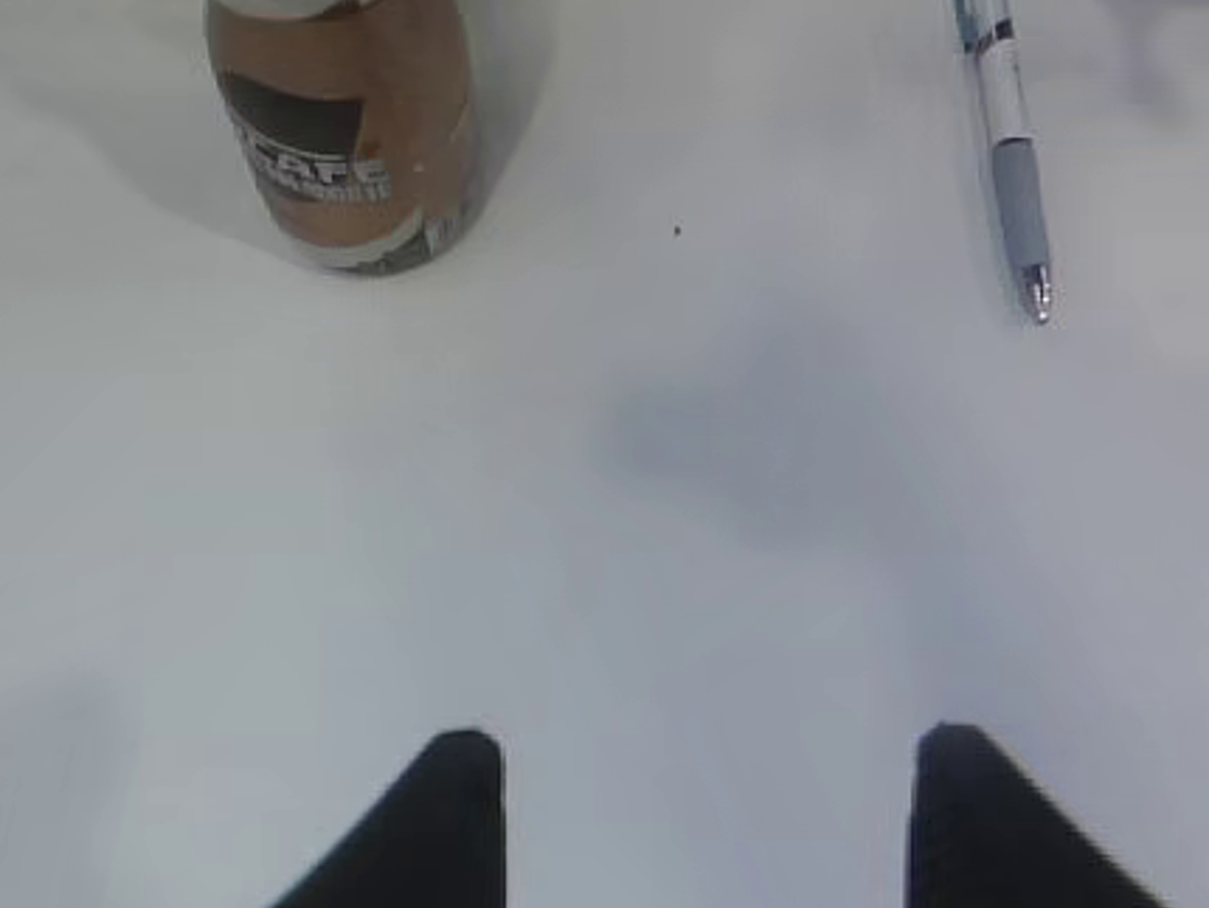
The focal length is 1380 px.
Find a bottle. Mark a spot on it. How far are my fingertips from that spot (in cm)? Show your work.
Where the fingertips would meet: pixel (712, 828), depth: about 12.0 cm
Bottle: pixel (335, 29), depth: about 28.1 cm
Forward = object depth - fingertip depth = 28.1 - 12.0 = 16.1 cm
Right of the fingertips: about -7.3 cm
Down from the fingertips: about -12.0 cm
Total distance = sqrt(forward^2 + right^2 + down^2) = sqrt(16.1^2 + (-7.3)^2 + (-12.0)^2) = 21.4 cm
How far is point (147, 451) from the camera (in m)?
0.36
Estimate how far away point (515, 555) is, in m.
0.36
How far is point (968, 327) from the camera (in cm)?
39.0
